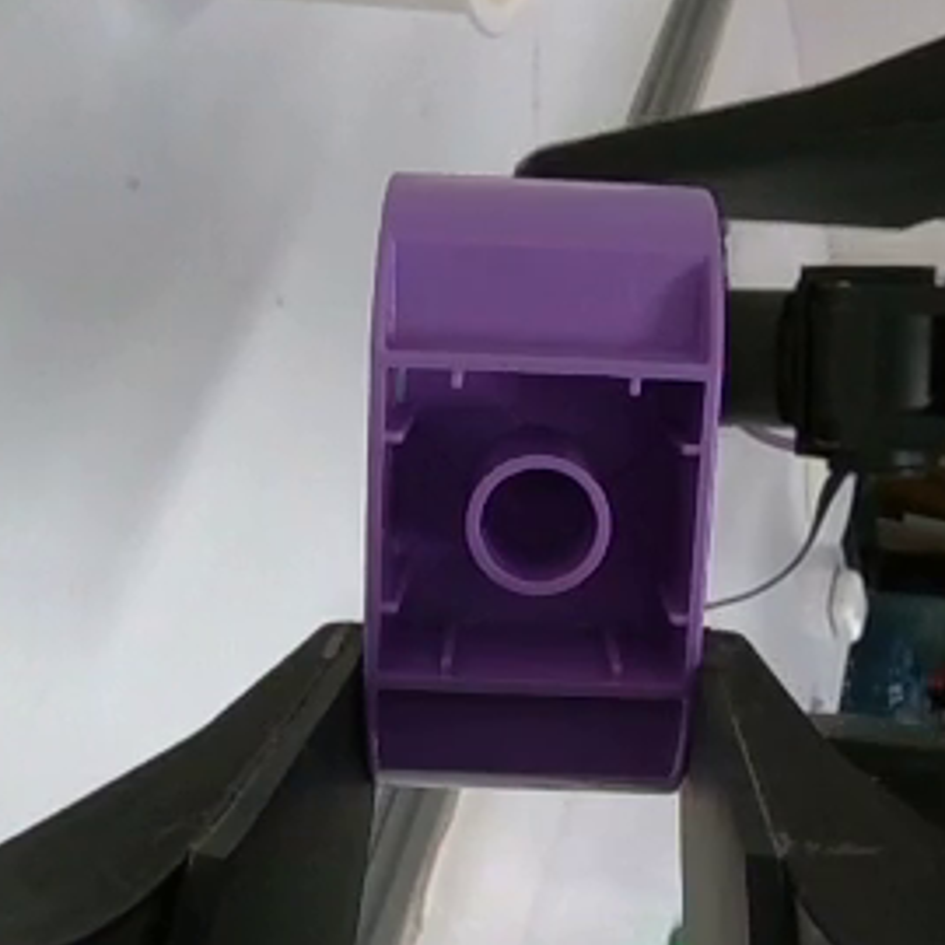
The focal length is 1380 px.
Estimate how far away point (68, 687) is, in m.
0.301
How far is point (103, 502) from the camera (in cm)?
30.7
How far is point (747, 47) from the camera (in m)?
0.722
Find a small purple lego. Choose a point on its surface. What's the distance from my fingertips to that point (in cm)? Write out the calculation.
Where the fingertips would meet: pixel (507, 667), depth: about 14.9 cm
Small purple lego: pixel (544, 334), depth: about 12.7 cm
Ahead = object depth - fingertip depth = 12.7 - 14.9 = -2.2 cm
Right of the fingertips: about 0.4 cm
Down from the fingertips: about -3.3 cm
Distance = sqrt(ahead^2 + right^2 + down^2) = sqrt((-2.2)^2 + 0.4^2 + (-3.3)^2) = 4.0 cm
